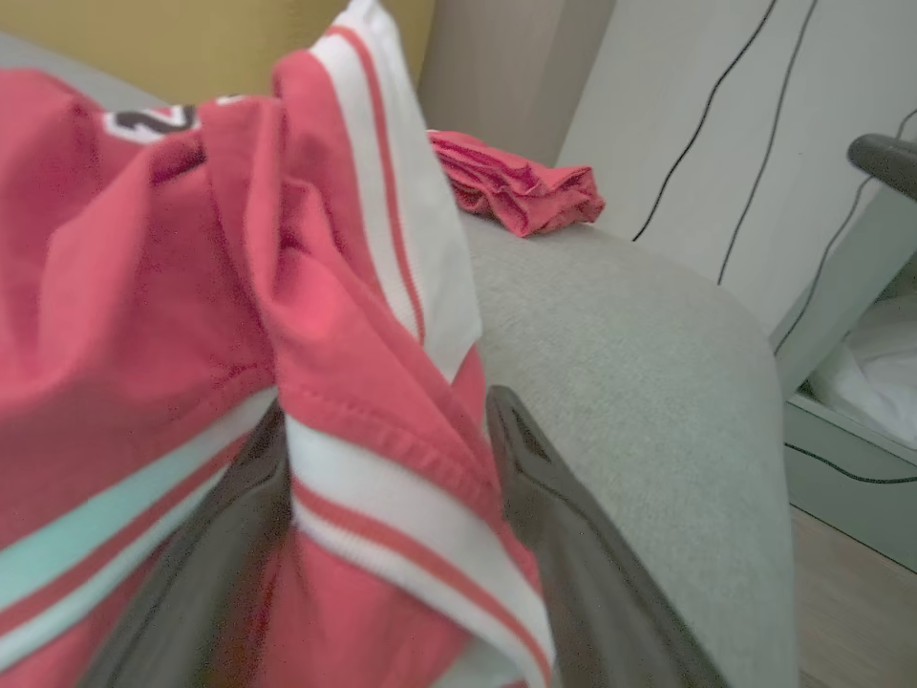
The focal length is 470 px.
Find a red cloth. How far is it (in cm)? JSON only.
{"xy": [540, 199], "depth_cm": 34.8}
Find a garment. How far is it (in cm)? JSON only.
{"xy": [196, 261], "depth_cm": 9.0}
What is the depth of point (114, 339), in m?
0.077
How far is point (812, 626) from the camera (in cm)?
61.9
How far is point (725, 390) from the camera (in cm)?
26.1
